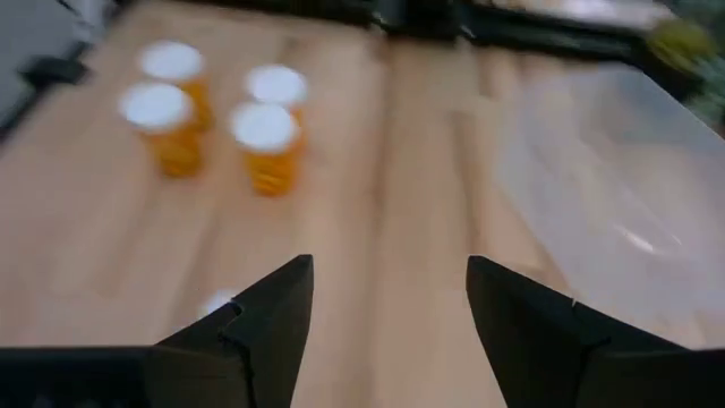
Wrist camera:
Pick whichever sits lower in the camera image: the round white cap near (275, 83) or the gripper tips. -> The gripper tips are lower in the camera image.
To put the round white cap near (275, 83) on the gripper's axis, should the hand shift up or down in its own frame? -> The gripper should go up.
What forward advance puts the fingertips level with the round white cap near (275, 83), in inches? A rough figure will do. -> Around 8in forward.
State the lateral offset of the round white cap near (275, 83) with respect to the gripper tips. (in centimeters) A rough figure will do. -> Maybe 8cm left.
